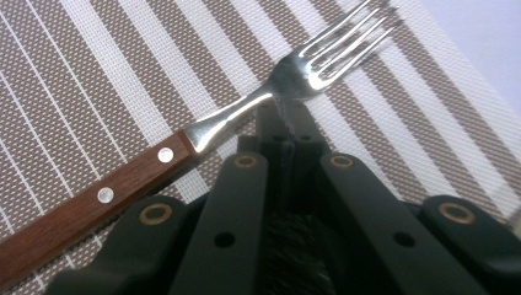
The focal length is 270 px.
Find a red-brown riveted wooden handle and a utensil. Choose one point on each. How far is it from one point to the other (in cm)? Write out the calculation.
Red-brown riveted wooden handle: at (37, 243), depth ≈ 9.6 cm
Utensil: at (328, 57), depth ≈ 12.7 cm
Difference in the image plane ≈ 13.8 cm
Depth difference = 12.7 - 9.6 = 3.1 cm
Total distance = √(difference in the image plane² + depth difference²) = √(13.8² + 3.1²) = 14.1 cm
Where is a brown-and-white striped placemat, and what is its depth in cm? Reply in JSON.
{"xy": [118, 69], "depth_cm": 12.0}
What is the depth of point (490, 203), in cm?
12.1
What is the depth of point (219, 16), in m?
0.128
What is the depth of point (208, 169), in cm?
11.5
